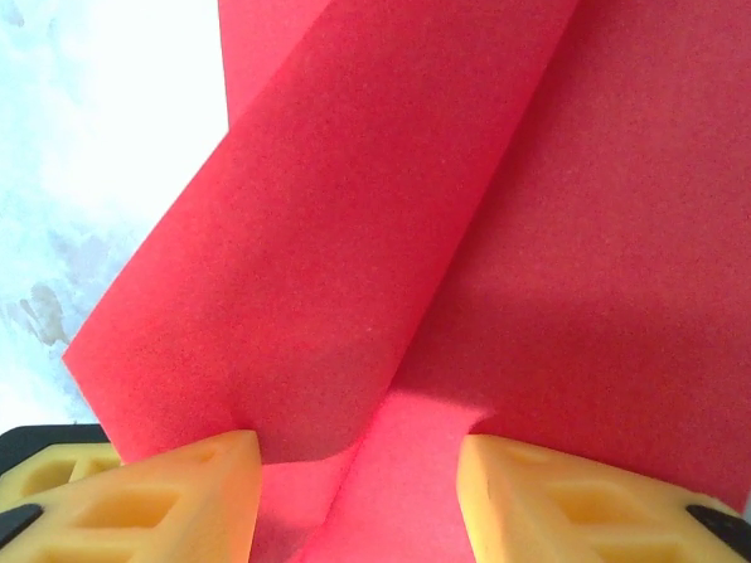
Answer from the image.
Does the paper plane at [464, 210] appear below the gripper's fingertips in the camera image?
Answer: No.
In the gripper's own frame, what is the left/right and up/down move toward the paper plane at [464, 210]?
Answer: It's 1.5 cm to the right and 4.6 cm up in the gripper's frame.
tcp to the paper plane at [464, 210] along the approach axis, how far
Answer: About 0.6 cm along the axis.
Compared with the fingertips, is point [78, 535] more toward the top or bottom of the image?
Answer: Point [78, 535] is nearer the bottom of the image than the fingertips.
